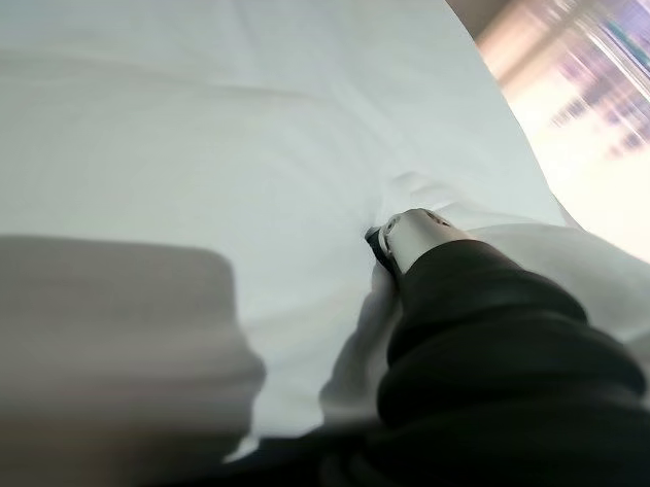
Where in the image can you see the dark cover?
(480, 337)

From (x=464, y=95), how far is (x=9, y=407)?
53.9cm

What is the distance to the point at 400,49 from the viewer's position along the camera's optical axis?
1.406ft

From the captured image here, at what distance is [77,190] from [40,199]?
0.047 ft

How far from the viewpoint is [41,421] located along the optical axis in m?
0.107

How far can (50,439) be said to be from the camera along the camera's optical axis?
10.6cm

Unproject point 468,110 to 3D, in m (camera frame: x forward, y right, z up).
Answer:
(0.446, 0.200, 0.186)

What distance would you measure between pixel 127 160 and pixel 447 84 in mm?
430

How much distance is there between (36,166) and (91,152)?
24mm

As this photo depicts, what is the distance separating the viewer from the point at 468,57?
0.519 metres

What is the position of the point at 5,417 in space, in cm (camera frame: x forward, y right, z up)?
(10.4, -10.6, -5.8)

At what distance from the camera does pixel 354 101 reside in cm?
33.4

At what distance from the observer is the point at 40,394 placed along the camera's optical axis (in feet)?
0.356

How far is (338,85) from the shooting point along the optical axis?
0.332 m

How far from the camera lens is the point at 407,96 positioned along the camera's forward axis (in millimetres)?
390
